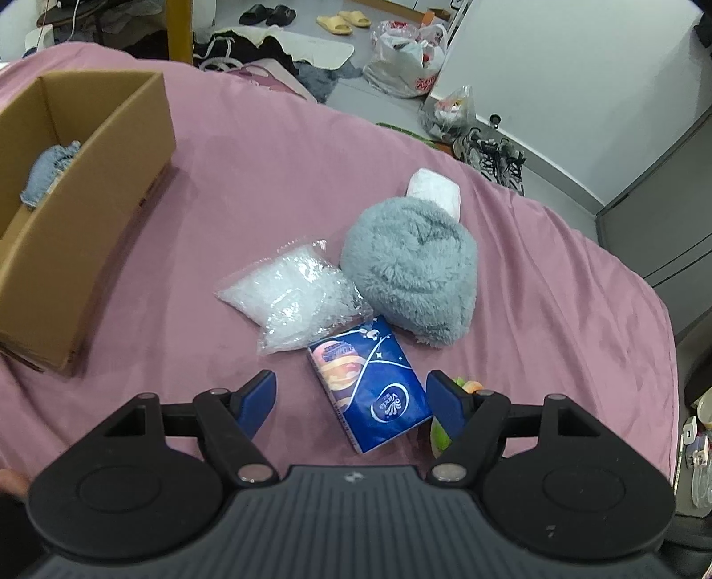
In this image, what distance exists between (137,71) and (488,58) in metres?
1.146

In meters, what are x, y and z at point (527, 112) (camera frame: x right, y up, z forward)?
(0.647, 0.680, 0.957)

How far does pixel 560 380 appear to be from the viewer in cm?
22.9

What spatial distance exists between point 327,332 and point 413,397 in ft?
0.205

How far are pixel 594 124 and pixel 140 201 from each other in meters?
1.363

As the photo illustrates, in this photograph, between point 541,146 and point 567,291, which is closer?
point 567,291

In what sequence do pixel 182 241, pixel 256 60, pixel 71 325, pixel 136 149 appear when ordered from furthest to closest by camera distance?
pixel 256 60 > pixel 182 241 > pixel 136 149 > pixel 71 325

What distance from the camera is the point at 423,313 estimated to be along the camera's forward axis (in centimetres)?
17.7

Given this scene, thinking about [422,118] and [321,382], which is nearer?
[321,382]

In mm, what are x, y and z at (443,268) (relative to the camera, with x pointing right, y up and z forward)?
(51, 15, 178)

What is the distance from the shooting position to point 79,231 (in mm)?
134

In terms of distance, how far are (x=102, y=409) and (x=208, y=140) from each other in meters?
0.229

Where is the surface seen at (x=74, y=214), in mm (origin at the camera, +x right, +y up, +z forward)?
(-148, 44, 126)

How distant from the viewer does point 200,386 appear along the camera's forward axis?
0.569ft

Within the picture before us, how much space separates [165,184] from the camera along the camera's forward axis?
0.735 feet

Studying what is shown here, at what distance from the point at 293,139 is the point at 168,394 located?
228 mm

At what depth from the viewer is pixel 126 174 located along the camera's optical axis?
0.166 metres

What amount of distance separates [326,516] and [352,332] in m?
0.147

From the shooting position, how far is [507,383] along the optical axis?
221 millimetres

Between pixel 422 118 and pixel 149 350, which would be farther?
pixel 422 118

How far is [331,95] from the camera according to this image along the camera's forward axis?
3.332ft

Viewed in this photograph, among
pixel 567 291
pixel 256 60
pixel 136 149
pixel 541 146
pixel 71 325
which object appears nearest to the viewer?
pixel 71 325

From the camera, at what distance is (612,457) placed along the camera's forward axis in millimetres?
51
